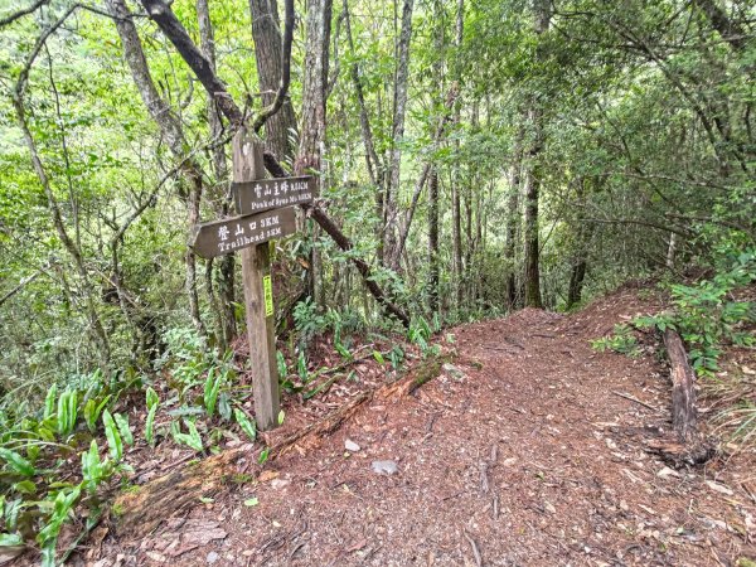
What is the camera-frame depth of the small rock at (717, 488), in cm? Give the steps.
Edge pixels: (704, 481), (733, 493)
Real size parallel to the image plane ≈ 19.4 cm
Size in the image = √((733 − 704)² + (493 − 481)²) = 31 px
Focal length ≈ 370 px
Distance from the camera = focal length × real size ÷ size in the image = 370 × 19.4 ÷ 31 = 231.5 cm
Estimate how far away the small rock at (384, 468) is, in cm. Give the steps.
Edge pixels: (371, 467), (398, 467)
Real size parallel to the image plane ≈ 18.5 cm
Size in the image = 398 − 371 = 27 px
Distance from the camera = focal length × real size ÷ size in the image = 370 × 18.5 ÷ 27 = 253.5 cm
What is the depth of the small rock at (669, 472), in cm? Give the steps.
Edge pixels: (656, 474), (680, 475)
Real size parallel to the image plane ≈ 15.7 cm
Size in the image = √((680 − 656)² + (475 − 474)²) = 24 px
Distance from the camera = focal length × real size ÷ size in the image = 370 × 15.7 ÷ 24 = 242.0 cm
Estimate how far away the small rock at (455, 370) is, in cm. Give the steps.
Edge pixels: (444, 363), (463, 378)
Real size parallel to the image plane ≈ 24.2 cm
Size in the image = √((463 − 444)² + (378 − 363)²) = 24 px
Distance from the camera = focal length × real size ÷ size in the image = 370 × 24.2 ÷ 24 = 373.1 cm
